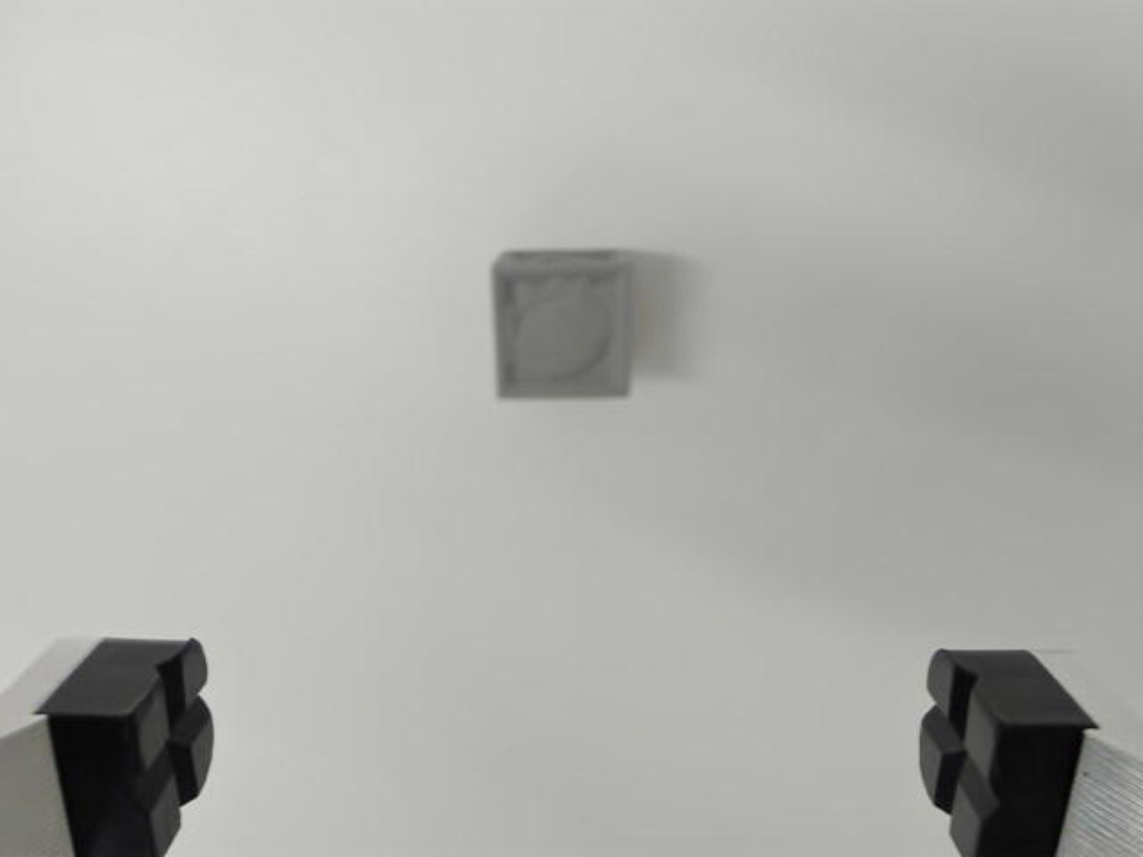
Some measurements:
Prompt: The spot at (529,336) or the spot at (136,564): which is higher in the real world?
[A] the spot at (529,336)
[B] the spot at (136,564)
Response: A

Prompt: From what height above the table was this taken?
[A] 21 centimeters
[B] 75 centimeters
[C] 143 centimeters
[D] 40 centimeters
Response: D

